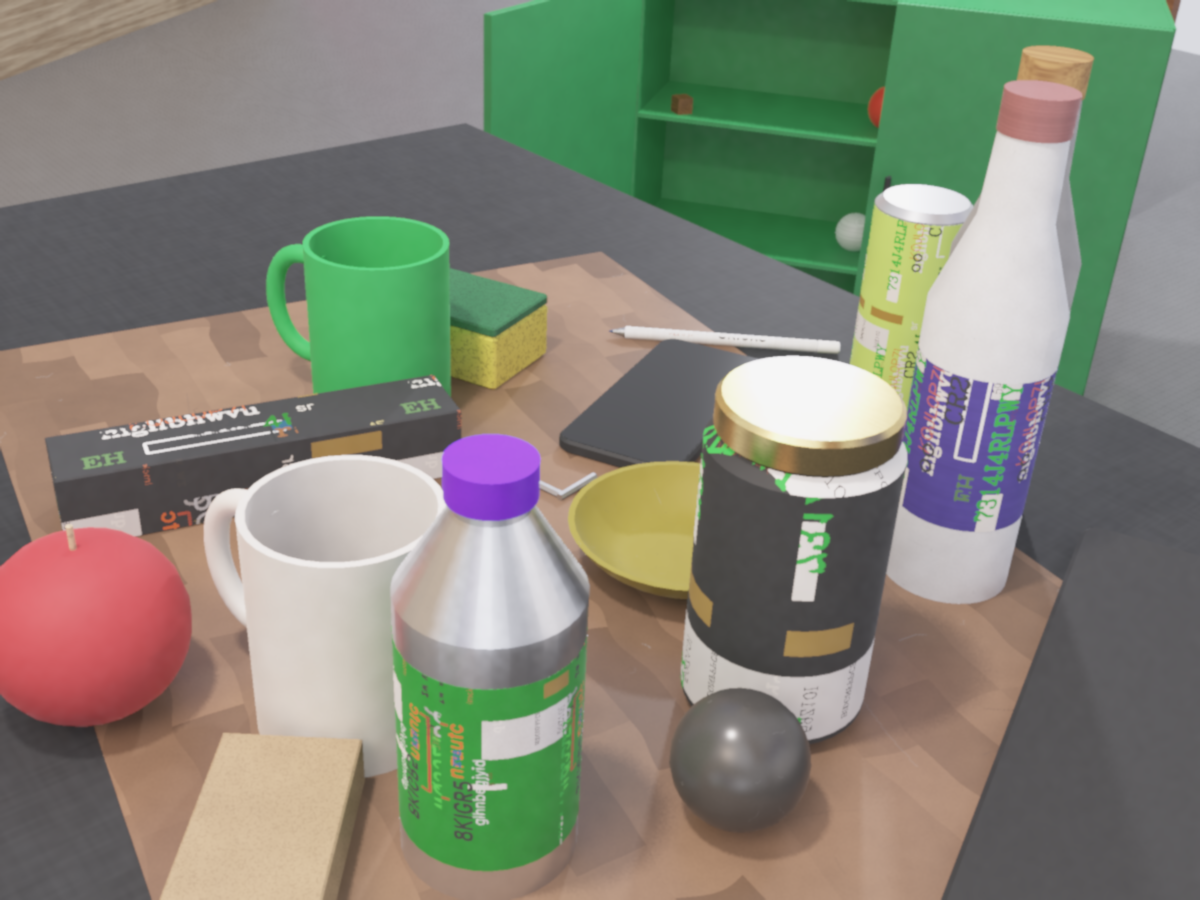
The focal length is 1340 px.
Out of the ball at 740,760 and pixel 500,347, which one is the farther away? pixel 500,347
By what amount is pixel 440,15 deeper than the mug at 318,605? 440.4 centimetres
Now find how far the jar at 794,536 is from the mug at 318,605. 16.9 centimetres
